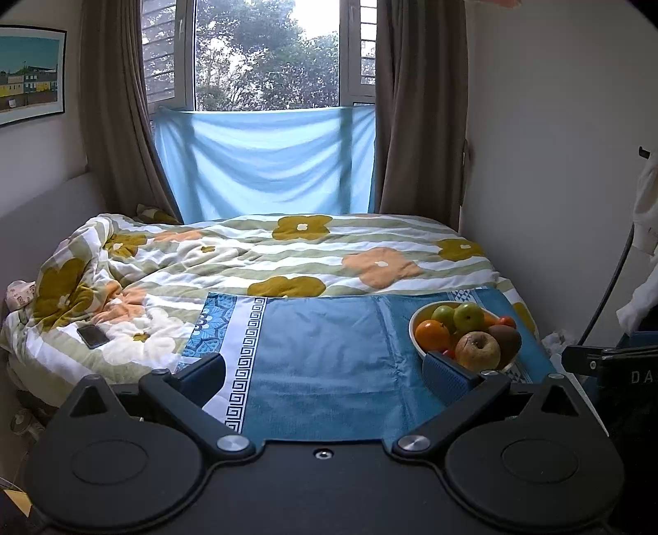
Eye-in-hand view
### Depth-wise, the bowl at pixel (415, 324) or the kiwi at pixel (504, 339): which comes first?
the kiwi

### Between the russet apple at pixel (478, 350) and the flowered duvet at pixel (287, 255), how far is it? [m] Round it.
0.91 meters

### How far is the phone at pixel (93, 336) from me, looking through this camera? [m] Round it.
0.77 meters

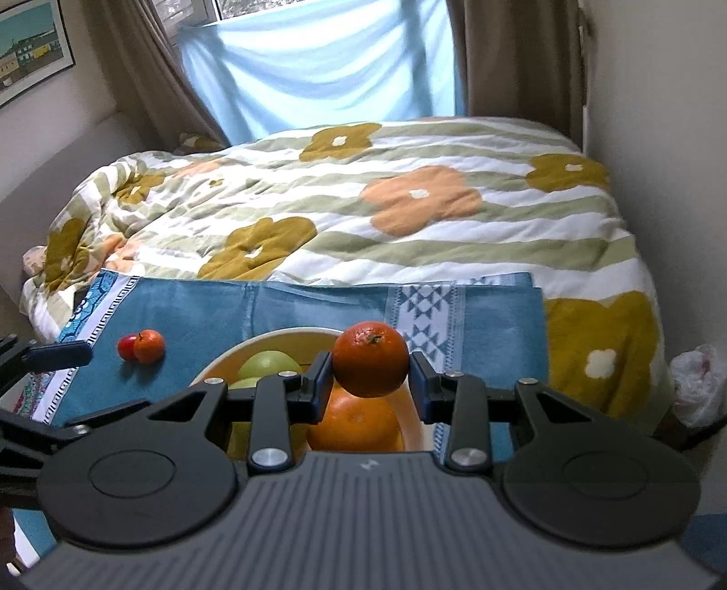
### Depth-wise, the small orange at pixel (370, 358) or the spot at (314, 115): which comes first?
the small orange at pixel (370, 358)

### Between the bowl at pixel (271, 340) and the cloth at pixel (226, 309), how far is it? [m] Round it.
0.12 meters

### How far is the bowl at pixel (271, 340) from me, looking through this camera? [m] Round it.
0.27 meters

